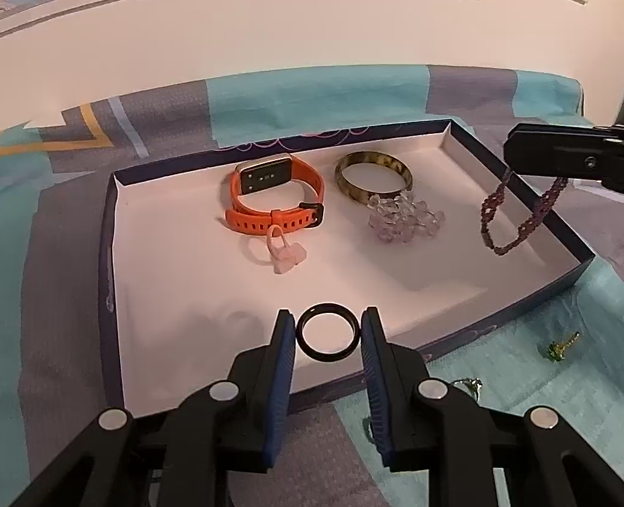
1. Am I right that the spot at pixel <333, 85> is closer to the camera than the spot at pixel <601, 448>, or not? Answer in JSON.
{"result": false}
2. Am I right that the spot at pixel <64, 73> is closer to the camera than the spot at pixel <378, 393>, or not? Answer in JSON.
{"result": false}
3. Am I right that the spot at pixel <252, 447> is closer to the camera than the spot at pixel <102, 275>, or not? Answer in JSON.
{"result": true}
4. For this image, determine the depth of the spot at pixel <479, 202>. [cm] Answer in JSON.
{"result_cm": 28.2}
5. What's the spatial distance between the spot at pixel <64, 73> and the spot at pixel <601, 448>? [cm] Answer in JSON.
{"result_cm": 49.8}
